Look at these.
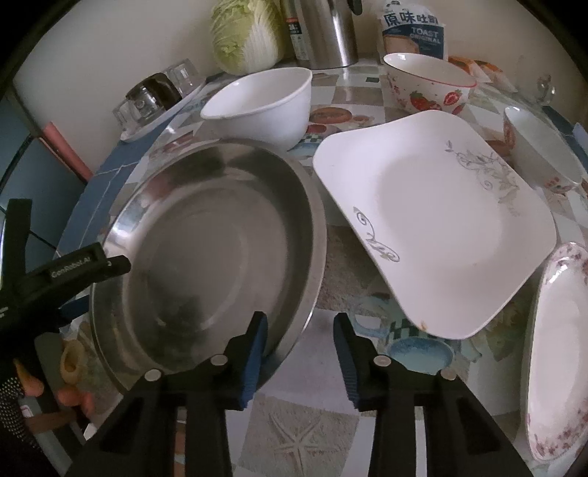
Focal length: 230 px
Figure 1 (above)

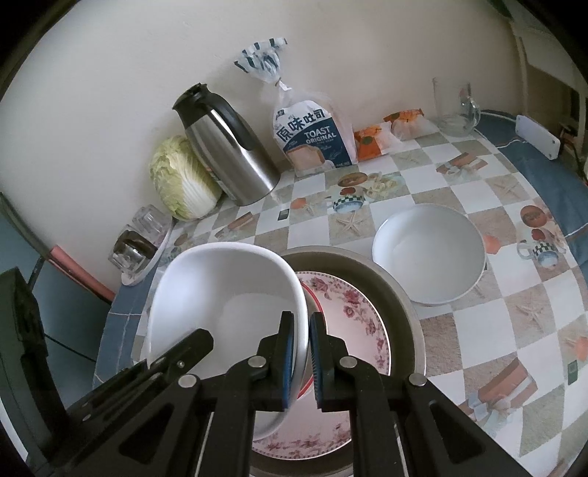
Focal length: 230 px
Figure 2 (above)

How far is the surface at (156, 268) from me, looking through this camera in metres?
0.514
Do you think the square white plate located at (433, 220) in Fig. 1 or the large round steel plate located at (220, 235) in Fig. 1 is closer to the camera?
square white plate
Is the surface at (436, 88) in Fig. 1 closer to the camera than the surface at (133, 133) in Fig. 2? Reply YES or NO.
YES
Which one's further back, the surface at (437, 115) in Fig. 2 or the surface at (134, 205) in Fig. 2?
surface at (134, 205) in Fig. 2
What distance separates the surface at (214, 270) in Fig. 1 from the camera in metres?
0.169
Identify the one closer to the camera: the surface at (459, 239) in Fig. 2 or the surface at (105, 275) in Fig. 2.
surface at (459, 239) in Fig. 2
